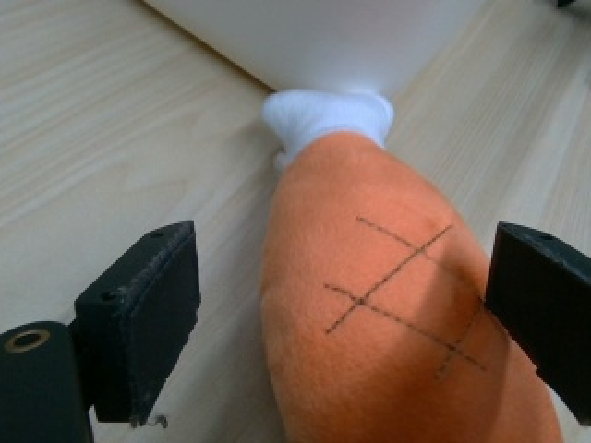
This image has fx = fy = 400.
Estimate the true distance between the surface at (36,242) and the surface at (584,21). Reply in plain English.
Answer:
The distance is about 40.3cm.
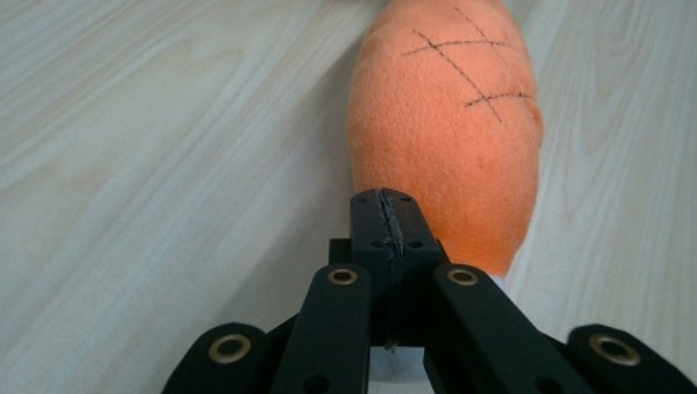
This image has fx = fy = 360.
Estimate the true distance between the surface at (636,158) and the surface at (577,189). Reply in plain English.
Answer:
The distance is about 4.6cm.
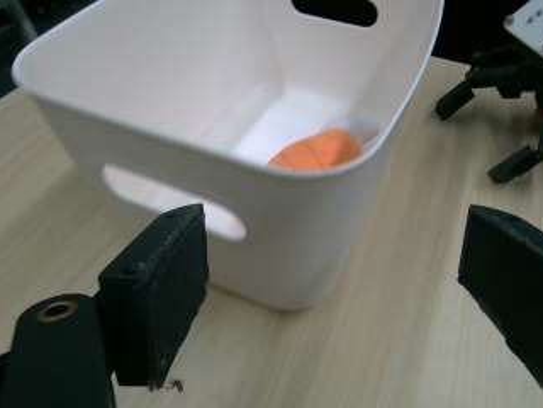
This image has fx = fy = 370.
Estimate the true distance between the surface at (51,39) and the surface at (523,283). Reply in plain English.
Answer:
The distance is about 23.6cm.
